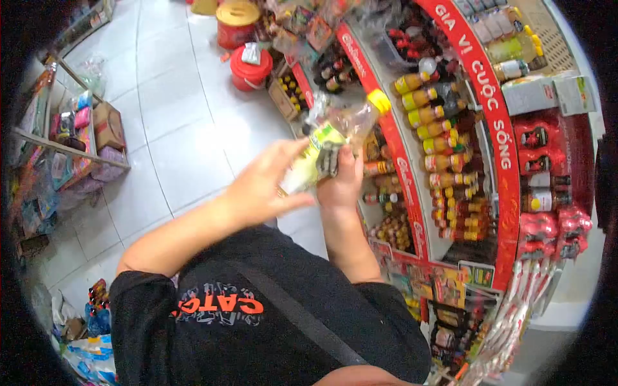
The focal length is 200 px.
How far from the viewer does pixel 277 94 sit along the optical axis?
1185 mm

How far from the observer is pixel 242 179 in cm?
24.2

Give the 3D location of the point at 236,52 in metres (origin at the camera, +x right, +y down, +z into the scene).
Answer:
(-0.493, -0.876, 1.046)

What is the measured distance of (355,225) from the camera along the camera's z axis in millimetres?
302

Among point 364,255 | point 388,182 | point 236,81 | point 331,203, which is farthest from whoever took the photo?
point 236,81

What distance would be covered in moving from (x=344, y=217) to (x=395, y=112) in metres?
0.49

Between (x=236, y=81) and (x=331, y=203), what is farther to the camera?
(x=236, y=81)

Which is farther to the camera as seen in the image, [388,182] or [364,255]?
[388,182]

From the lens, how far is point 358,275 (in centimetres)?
33.4

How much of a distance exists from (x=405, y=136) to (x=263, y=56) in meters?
1.05

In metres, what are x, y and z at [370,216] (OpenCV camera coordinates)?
(0.319, 0.176, 1.008)

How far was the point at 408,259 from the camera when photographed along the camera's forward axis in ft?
2.51

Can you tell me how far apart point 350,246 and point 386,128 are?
1.618 feet

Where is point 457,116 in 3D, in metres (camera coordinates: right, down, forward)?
(0.523, -0.239, 0.531)

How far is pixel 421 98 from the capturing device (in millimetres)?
536

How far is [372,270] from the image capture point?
352 mm

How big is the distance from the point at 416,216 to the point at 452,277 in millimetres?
313

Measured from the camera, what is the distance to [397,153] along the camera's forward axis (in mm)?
654

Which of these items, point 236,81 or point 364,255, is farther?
point 236,81

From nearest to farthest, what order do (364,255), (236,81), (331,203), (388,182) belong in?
(331,203)
(364,255)
(388,182)
(236,81)

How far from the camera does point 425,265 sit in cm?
68.4

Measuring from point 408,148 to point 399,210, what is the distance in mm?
533

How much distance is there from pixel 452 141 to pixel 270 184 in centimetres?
62.6
